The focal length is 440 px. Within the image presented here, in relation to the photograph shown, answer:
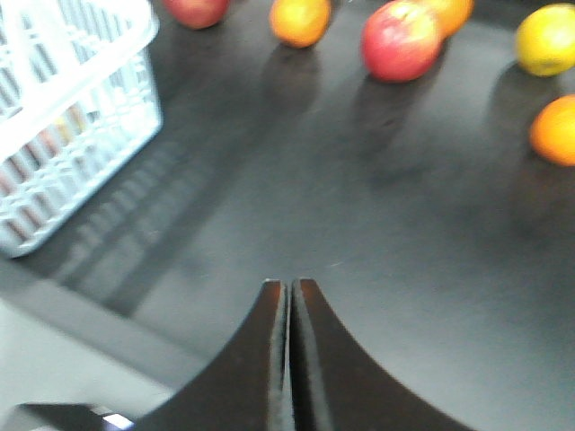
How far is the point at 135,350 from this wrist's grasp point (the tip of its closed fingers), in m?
0.244

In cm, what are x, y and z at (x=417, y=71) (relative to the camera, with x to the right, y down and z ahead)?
(15.7, -15.8, 53.6)

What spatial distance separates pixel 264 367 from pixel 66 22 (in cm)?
54.8

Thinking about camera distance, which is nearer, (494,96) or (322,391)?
(322,391)

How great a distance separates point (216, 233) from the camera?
46.0 centimetres

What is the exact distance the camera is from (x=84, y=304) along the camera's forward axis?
1.161ft

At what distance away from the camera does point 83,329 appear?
1.111 feet

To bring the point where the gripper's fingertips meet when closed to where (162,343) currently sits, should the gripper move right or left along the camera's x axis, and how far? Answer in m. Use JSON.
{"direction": "left", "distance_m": 0.094}

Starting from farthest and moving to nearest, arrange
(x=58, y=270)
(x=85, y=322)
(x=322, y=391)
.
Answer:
(x=58, y=270) > (x=85, y=322) > (x=322, y=391)

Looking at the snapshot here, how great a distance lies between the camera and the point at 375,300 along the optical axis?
1.376 ft

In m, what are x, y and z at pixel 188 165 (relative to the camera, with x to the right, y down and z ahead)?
(-0.112, -0.043, 0.511)

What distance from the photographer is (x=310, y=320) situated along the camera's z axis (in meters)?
0.094

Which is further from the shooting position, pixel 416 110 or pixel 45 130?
pixel 416 110

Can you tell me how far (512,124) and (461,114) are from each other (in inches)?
2.45

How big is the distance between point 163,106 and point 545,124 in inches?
17.33

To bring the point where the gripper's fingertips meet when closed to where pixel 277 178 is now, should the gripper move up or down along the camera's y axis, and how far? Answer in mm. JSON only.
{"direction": "up", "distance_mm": 58}

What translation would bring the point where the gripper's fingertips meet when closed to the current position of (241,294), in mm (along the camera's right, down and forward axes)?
(-43, 56, 302)

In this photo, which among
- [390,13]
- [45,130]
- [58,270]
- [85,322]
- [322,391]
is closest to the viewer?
[322,391]

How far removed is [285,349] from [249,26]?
0.647 m

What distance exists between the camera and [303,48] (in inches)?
24.92

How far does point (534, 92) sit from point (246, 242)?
438mm

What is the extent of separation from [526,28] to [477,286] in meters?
0.341

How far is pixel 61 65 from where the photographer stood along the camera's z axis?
1.804 ft

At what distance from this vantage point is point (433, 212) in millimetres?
479

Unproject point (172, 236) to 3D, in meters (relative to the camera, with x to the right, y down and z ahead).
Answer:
(-0.116, 0.034, 0.457)

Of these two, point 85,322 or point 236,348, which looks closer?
point 236,348

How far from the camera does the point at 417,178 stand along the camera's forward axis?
1.663ft
